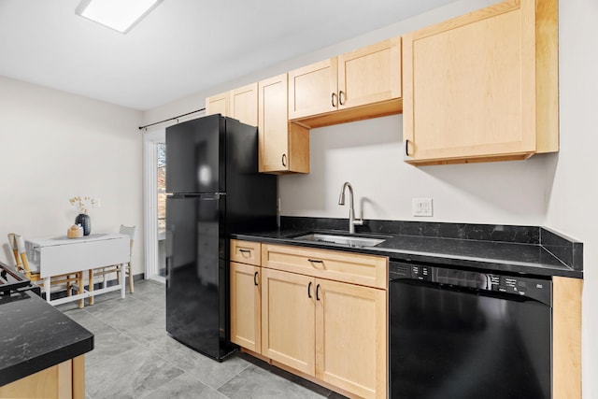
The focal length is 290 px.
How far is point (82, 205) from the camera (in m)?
3.598
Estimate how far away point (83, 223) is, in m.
3.406
